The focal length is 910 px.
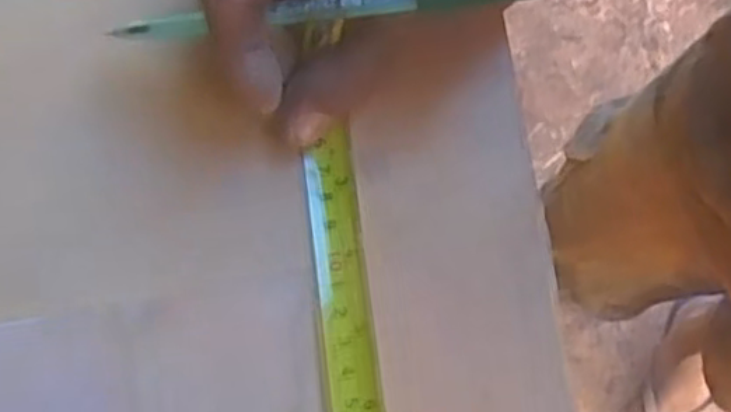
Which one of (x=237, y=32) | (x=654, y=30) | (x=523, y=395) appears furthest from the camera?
(x=654, y=30)

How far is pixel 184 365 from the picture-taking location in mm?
314

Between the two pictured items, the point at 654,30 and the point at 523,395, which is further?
the point at 654,30

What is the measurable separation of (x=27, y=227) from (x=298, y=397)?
11.0 cm

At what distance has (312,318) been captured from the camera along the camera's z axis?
313 mm

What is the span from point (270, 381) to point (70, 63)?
0.441 ft

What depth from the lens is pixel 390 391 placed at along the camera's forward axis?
0.31 meters

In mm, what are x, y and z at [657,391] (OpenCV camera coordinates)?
(391, 248, 1215)

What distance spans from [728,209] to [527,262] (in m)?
0.24

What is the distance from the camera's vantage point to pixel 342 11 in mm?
283

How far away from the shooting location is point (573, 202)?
72.0 centimetres

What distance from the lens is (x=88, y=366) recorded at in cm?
31.7

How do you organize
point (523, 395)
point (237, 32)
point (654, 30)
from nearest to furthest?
point (237, 32) → point (523, 395) → point (654, 30)

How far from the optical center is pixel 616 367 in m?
1.29

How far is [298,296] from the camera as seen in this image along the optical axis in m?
0.31

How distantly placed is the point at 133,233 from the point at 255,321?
52mm

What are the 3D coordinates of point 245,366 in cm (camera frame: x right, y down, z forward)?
(-3.9, 5.2, 31.2)

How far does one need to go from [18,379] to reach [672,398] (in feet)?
3.47

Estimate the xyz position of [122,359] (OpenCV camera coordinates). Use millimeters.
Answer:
(-79, 50, 317)

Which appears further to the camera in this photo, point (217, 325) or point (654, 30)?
point (654, 30)

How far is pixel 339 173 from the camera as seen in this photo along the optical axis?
0.32 m

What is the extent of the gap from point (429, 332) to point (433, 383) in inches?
0.65

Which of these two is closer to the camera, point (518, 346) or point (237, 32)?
point (237, 32)
